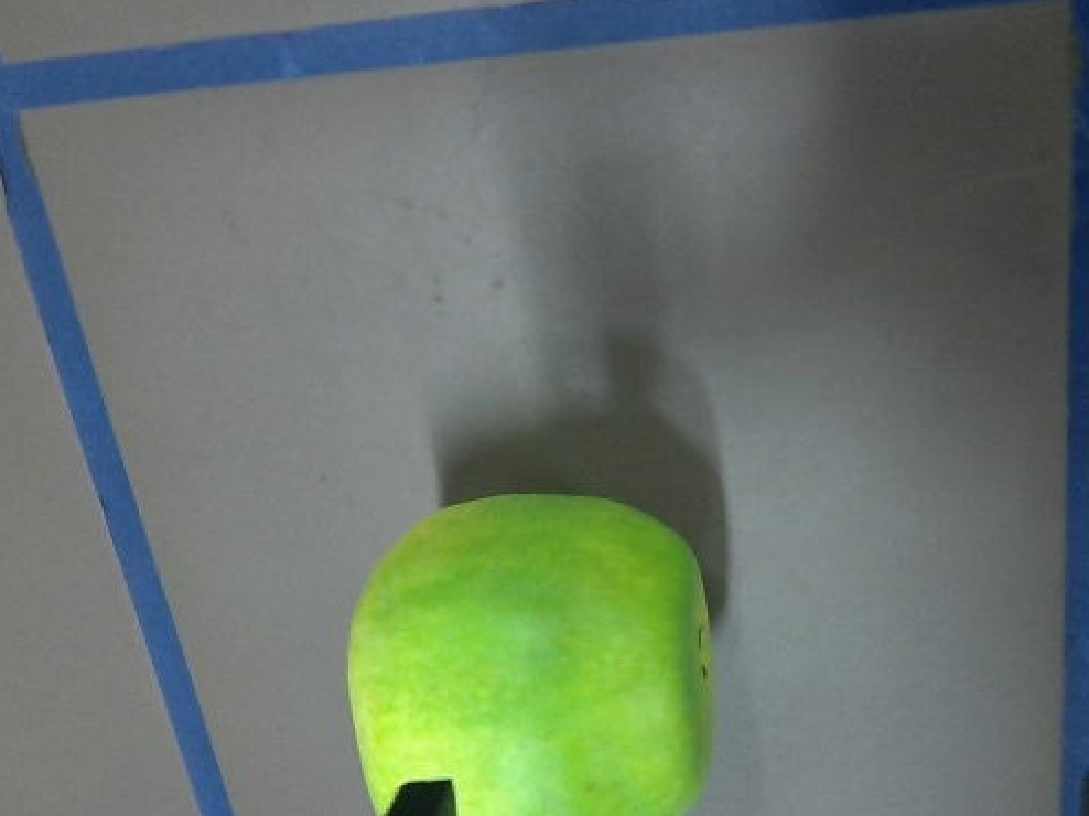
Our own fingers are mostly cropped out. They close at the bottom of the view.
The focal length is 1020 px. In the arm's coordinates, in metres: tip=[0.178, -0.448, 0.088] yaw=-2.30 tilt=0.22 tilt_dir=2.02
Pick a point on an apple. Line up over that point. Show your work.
Apple: at (532, 631)
Going straight down, the gripper lands at: (767, 545)
Error right in the picture: about -0.043 m
Error up in the picture: about 0.012 m (measured parallel to the ground, though from here the point appears below the landing spot)
Picture right, in the arm's axes = (cos(yaw), sin(yaw)) = (cos(-2.30), sin(-2.30)) = (-0.666, -0.746)
Picture up, in the arm's axes = (-sin(yaw), cos(yaw)) = (0.746, -0.666)
Move = error right * picture right + error up * picture up = -0.043 * (-0.666, -0.746) + 0.012 * (0.746, -0.666) = (0.038, 0.024) m
Target = tip + move = (0.178, -0.448) + (0.038, 0.024) = (0.216, -0.424) m
Length of the move = sqrt(0.038^2 + 0.024^2) = 0.045 m
Lined up before moving (within 0.02 m)? 0.045 >= 0.02, so no
